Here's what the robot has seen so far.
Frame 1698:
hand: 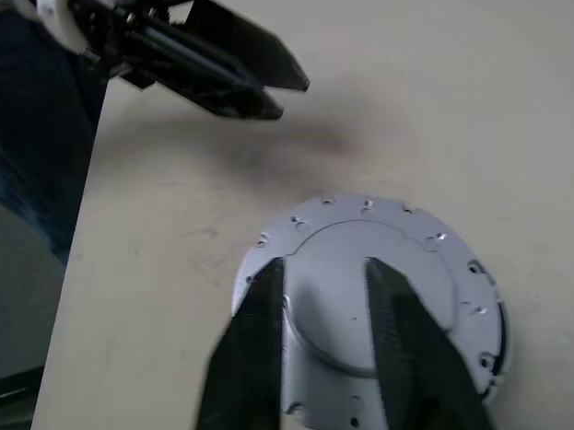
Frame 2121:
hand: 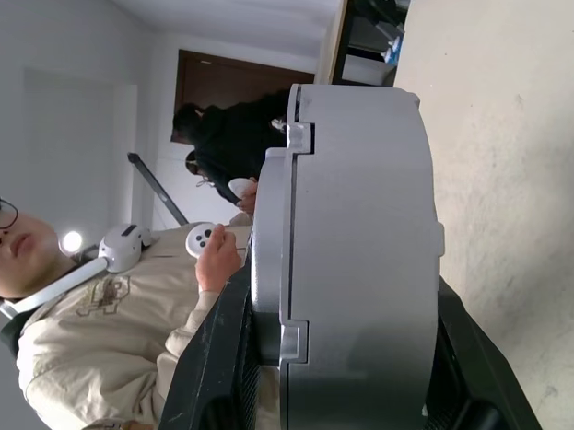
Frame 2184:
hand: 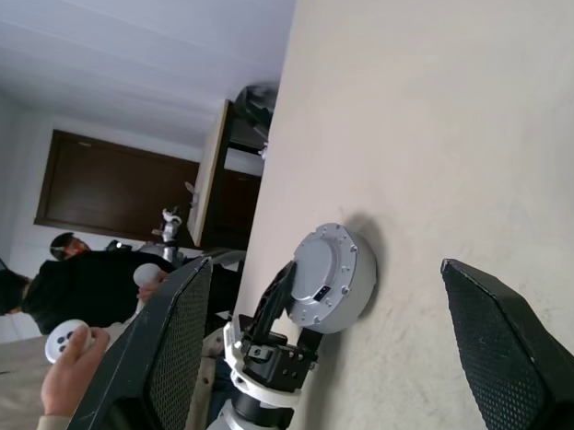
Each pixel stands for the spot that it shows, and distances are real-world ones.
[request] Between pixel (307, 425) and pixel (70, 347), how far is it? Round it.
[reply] about 0.29 meters
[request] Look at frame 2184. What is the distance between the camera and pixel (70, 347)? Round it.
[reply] about 0.43 meters
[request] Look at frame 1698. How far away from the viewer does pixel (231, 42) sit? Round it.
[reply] about 0.18 meters
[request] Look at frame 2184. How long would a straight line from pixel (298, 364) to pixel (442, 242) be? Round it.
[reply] about 0.15 meters
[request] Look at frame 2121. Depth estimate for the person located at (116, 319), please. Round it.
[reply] about 0.59 meters
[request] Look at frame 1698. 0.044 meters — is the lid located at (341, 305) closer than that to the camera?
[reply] no
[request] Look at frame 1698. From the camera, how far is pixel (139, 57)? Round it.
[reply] about 0.15 meters
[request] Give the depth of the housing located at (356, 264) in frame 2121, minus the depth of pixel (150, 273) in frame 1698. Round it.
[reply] -0.13 meters
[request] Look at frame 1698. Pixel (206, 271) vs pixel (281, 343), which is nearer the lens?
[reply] pixel (281, 343)
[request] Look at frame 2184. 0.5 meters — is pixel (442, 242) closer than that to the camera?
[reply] yes
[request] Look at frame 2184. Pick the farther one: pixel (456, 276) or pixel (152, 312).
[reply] pixel (456, 276)
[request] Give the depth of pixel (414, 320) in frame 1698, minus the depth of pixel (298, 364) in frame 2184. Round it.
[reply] -0.21 meters
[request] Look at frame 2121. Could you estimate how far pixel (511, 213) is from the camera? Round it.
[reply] about 0.28 meters
